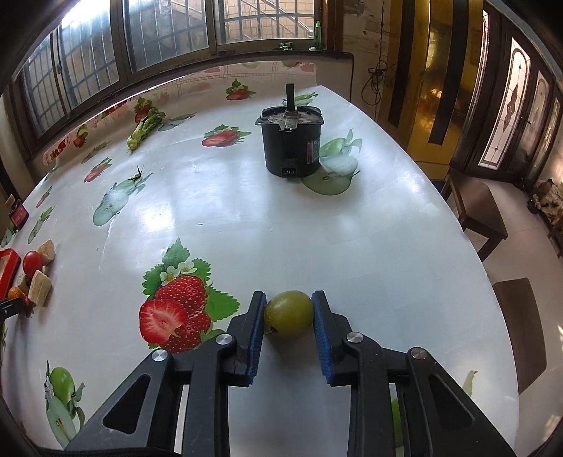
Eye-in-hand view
[request] How far from the camera would you say the spot at (241, 233) is in cm?
[reply] Looks like 16.7 centimetres.
[request] If you measured from the camera, would the black motor-like can @ (292, 140) or the small green fruit @ (288, 313) be closer?
[reply] The small green fruit is closer to the camera.
[request] Along the viewing direction, how far away is the spot at (388, 331) in cm?
[reply] The spot at (388, 331) sits about 11.3 centimetres away.
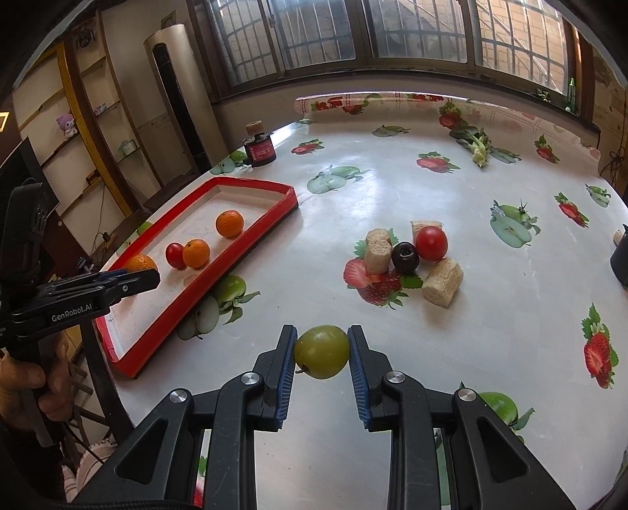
[request] How far from the camera would you say the fruit-print table @ (393, 188) is in cm?
[reply] Looks like 30.9 centimetres.
[request] If you measured from the camera, would the spot at (459, 145) or the spot at (345, 374) be closer?
[reply] The spot at (345, 374) is closer to the camera.
[request] Along the viewing direction, how far away is the spot at (273, 292) in cm?
[reply] The spot at (273, 292) sits about 22.9 centimetres away.
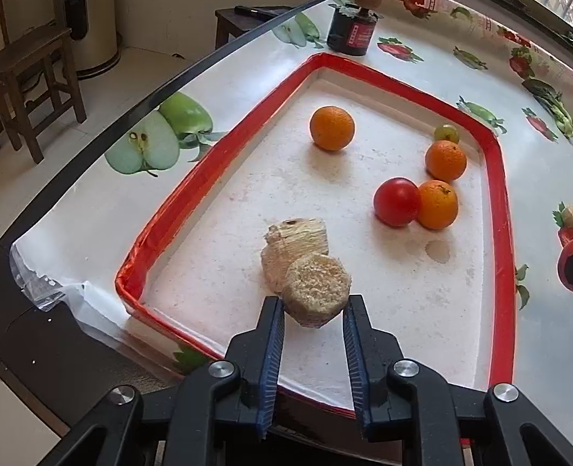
[request] How far from the camera would you say the cork block @ (316, 292) is in cm?
[reply] Looks like 10.9 centimetres.
[request] If you measured from the camera, would the spot at (293, 164) or the spot at (456, 84) be closer?
[reply] The spot at (293, 164) is closer to the camera.
[request] Along the viewing direction, how far away is the spot at (304, 28) in cm?
[reply] The spot at (304, 28) sits about 37.8 centimetres away.
